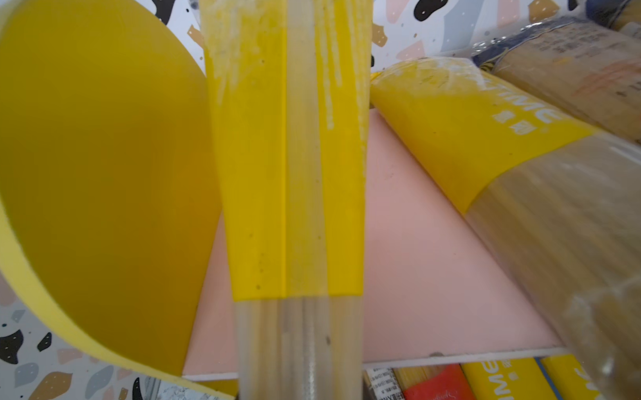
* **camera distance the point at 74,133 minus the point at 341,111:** 3.4 cm.
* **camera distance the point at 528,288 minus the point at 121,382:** -38.4 cm.
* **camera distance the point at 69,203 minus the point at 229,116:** 2.7 cm.
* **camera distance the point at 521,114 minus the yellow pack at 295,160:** 8.4 cm.
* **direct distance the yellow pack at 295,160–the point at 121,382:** 69.7 cm.
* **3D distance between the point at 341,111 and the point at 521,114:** 13.1 cm.
